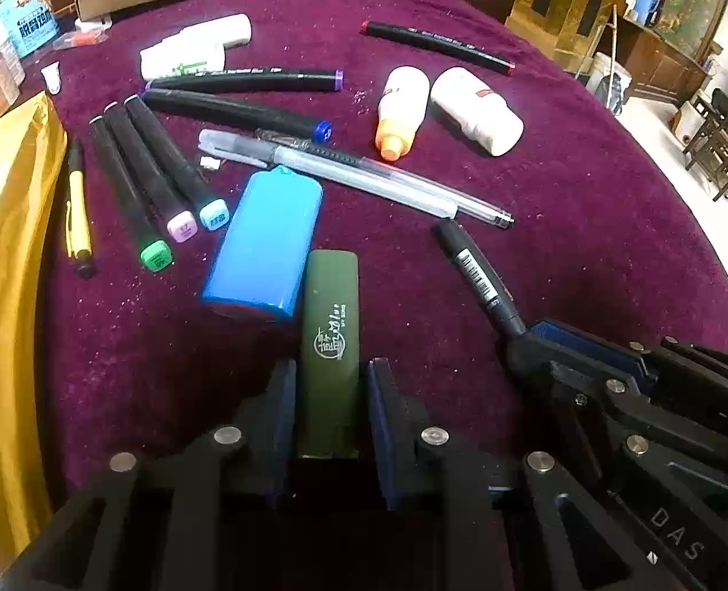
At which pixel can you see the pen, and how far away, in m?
[475,275], 0.149 m

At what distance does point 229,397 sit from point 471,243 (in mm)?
121

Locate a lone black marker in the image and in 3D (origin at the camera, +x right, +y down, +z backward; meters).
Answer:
(436,43), at (0.071, -0.225, -0.254)

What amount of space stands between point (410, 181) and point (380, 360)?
9.4 centimetres

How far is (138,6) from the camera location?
0.295 metres

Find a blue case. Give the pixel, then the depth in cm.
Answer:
[265, 240], 13.4 cm

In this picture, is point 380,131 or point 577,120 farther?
point 577,120

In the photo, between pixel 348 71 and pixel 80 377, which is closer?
pixel 80 377

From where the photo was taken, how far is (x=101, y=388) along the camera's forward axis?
4.38 inches

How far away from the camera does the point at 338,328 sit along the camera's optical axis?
0.126m

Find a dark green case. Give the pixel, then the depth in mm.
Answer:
(329, 326), 126 mm

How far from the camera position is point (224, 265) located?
4.97 inches

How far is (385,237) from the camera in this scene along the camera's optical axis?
0.160 meters

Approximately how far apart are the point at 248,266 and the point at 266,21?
1.022 feet

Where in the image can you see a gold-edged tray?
(1,245)

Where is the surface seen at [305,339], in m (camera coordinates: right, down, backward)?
(-0.021, 0.016, -0.124)

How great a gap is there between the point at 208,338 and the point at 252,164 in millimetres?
95

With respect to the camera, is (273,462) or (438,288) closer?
(273,462)

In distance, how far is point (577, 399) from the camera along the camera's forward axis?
0.102 meters

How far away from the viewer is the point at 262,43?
0.806 ft

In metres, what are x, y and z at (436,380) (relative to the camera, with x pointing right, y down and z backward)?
(0.028, 0.033, -0.133)

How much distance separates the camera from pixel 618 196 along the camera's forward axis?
20.6cm
